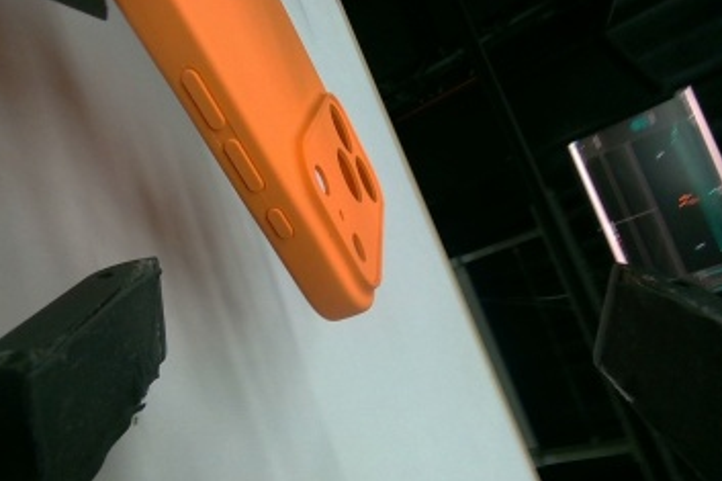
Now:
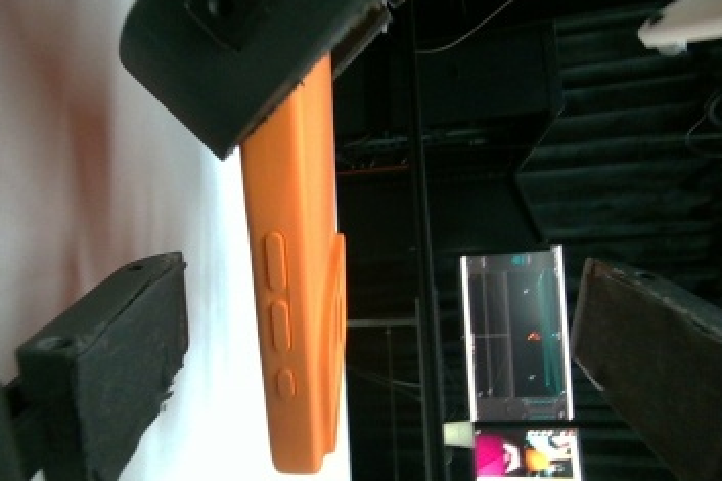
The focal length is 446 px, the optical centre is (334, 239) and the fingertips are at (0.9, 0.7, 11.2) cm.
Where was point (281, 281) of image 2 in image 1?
[219, 119]
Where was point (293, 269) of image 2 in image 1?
[224, 103]
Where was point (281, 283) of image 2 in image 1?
[220, 121]
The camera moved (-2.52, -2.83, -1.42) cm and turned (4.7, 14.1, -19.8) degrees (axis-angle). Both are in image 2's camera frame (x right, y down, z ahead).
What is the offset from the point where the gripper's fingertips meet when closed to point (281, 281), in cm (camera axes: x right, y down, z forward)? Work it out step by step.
Match in image 1: (219, 119)
Lens distortion: small
Corrected for the turn = (219, 119) rotated by (-4.7, -14.1, 19.8) degrees = (145, 95)
Disparity in y = 95 − 281 = -186 px
Pixels from centre = 95 − 239 = -144 px
Depth = (focal length × move down − pixels from centre × move ahead) ÷ disparity = (446 × (-2.83) − (-144) × (-1.42)) ÷ (-186) = (-1262.18 − 204.48) ÷ (-186) = -1466.66 ÷ (-186) = 7.9 cm
Right of the camera = (x − centre x) × depth ÷ focal length = (281 − 334) × 7.9 ÷ 446 = -0.9 cm
Down from the camera = (y − centre y) × depth ÷ focal length = (281 − 239) × 7.9 ÷ 446 = 0.7 cm
From the fingertips = (right, down, depth) − fingertips = (-0.9, 0.7, 7.9) − (0.9, 0.7, 11.2) = (-1.8, 0.0, -3.3) cm
Would closing now pinch that exact spot? maybe
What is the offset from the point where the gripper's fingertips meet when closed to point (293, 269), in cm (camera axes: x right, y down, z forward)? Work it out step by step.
Match in image 1: (224, 103)
Lens distortion: small
Corrected for the turn = (224, 103) rotated by (-4.7, -14.1, 19.8) degrees = (156, 82)
Disparity in y = 82 − 269 = -187 px
Pixels from centre = 82 − 239 = -157 px
Depth = (focal length × move down − pixels from centre × move ahead) ÷ disparity = (446 × (-2.83) − (-157) × (-1.42)) ÷ (-187) = (-1262.18 − 222.94) ÷ (-187) = -1485.12 ÷ (-187) = 7.9 cm
Right of the camera = (x − centre x) × depth ÷ focal length = (293 − 334) × 7.9 ÷ 446 = -0.7 cm
Down from the camera = (y − centre y) × depth ÷ focal length = (269 − 239) × 7.9 ÷ 446 = 0.5 cm
From the fingertips = (right, down, depth) − fingertips = (-0.7, 0.5, 7.9) − (0.9, 0.7, 11.2) = (-1.6, -0.2, -3.3) cm
Would closing now pinch that exact spot? maybe
